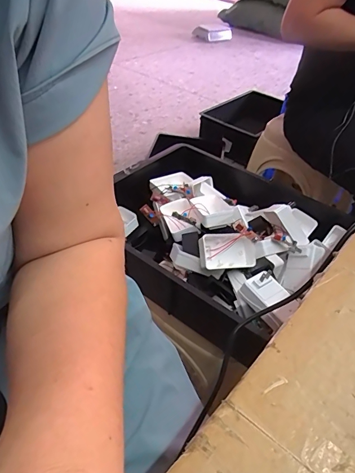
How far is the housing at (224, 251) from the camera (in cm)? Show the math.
Endpoints: (199, 253), (255, 250)
Physical size ≈ 9.3 cm
Apparent size = √((255 − 199)² + (253 − 250)²) = 56 px
Focal length ≈ 370 px
Distance from the camera = focal length × physical size ÷ apparent size = 370 × 9.3 ÷ 56 = 61.4 cm
